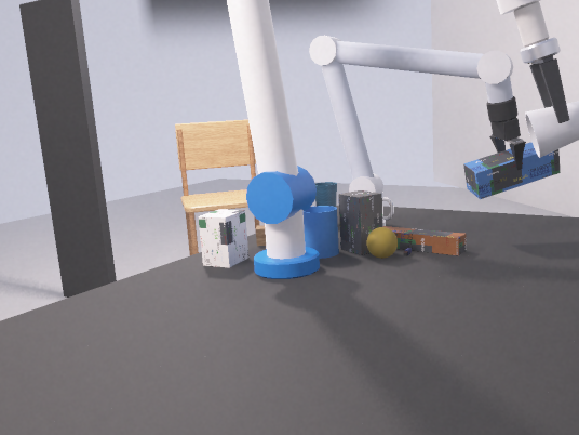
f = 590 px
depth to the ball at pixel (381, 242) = 1.23 m
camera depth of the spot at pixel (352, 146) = 1.44 m
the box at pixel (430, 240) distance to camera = 1.27 m
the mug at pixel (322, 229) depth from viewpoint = 1.28 m
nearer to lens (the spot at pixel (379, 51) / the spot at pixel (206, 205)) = The spot at pixel (379, 51)
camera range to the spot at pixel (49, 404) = 0.73 m
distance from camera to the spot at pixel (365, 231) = 1.29 m
